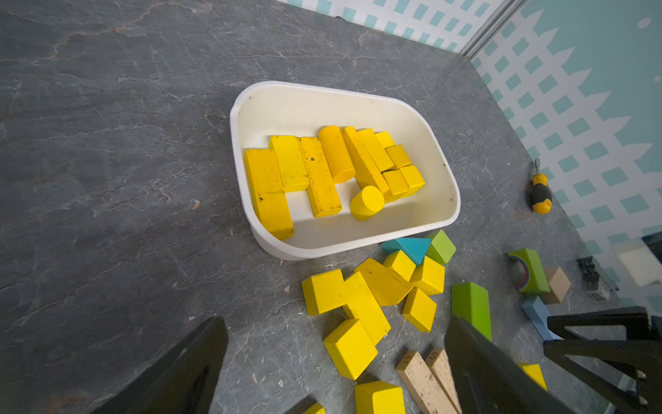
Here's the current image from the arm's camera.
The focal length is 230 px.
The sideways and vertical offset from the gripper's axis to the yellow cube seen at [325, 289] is 0.3 in left and 2.6 in down.
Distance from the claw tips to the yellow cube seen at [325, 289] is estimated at 4.2 in.
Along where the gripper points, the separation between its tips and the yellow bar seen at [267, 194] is 5.5 in.
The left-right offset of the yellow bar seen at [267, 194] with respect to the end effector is 2.5 in left.
